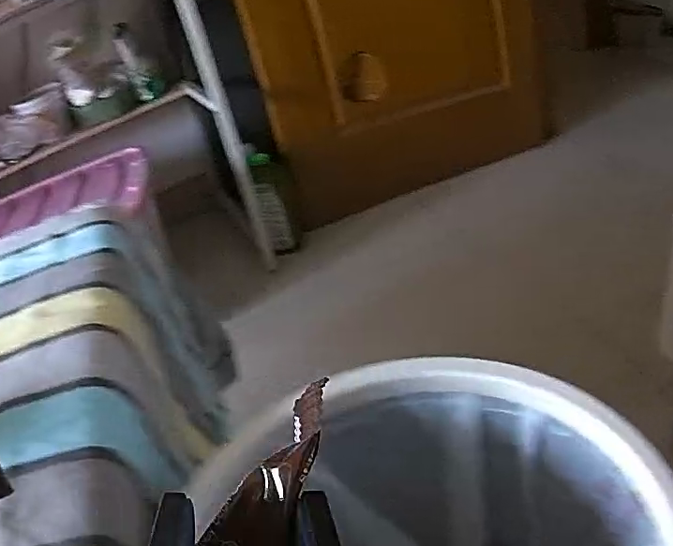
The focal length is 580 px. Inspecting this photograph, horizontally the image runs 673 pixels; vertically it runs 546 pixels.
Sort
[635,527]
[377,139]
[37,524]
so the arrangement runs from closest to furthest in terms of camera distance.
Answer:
[37,524] → [635,527] → [377,139]

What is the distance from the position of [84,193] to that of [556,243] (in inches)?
38.15

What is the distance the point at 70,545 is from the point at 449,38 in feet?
4.48

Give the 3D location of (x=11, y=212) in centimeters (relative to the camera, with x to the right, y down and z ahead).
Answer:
(-66.6, -14.9, 106.8)

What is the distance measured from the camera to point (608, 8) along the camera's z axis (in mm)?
2421

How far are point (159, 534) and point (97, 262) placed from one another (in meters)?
0.33

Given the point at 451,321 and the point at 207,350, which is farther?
the point at 451,321

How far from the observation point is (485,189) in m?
1.42

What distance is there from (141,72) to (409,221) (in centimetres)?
69.8

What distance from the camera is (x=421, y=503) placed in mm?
329

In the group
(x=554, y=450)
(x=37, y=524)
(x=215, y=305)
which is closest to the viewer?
(x=37, y=524)

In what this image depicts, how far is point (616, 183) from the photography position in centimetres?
137.9

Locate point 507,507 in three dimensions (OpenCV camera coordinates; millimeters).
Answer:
(105, 132, 309)

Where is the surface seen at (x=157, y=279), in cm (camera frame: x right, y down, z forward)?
(-15.2, 0.4, 47.7)

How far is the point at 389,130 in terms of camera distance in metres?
1.35

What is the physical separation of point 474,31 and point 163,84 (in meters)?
0.76

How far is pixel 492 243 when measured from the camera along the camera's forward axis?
48.13 inches

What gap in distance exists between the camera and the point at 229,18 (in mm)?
1138

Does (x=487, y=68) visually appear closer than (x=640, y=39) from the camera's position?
Yes

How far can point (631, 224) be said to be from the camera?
4.001 feet

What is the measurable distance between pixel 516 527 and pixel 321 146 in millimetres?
1081

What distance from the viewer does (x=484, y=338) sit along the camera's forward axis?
99.6cm

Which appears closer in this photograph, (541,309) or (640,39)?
(541,309)
